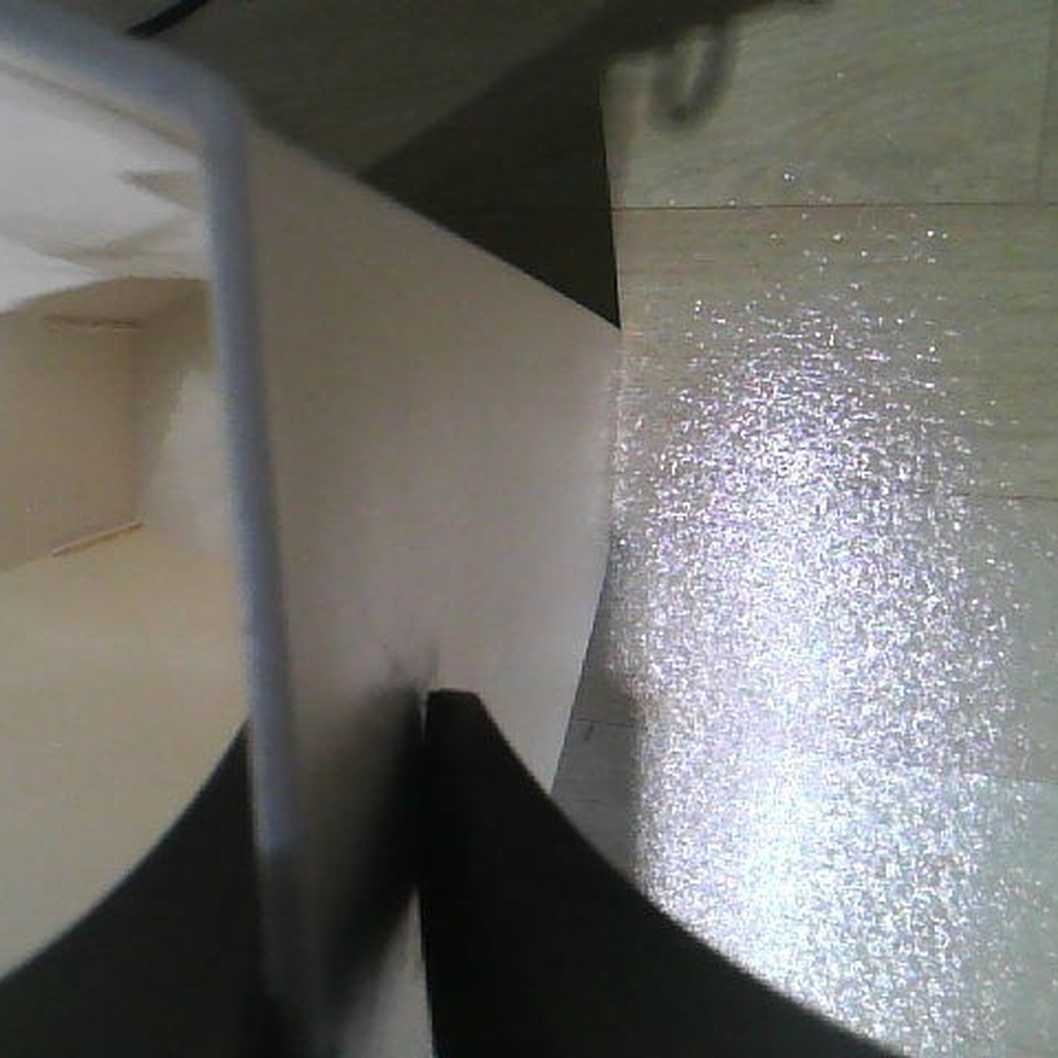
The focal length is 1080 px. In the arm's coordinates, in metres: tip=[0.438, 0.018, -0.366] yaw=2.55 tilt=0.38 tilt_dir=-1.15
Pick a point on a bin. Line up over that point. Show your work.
Bin: pixel (406, 441)
Where the gripper would land: (455, 655)
Offset right in the image ≈ 0.002 m
Offset up in the image ≈ 0.036 m
Image right, in the arm's axes = (cos(yaw), sin(yaw)) = (cos(2.55), sin(2.55)) = (-0.830, 0.558)
Image up, in the arm's axes = (-sin(yaw), cos(yaw)) = (-0.558, -0.830)
Move = offset right × image right + offset up × image up = 0.002 × (-0.830, 0.558) + 0.036 × (-0.558, -0.830) = (-0.022, -0.029) m
New position = tip + move = (0.438, 0.018) + (-0.022, -0.029) = (0.416, -0.011) m
Length of the move = √((-0.022)² + (-0.029)²) = 0.036 m
Lined up before moving (within 0.02 m)? 0.036 ≥ 0.02, so no
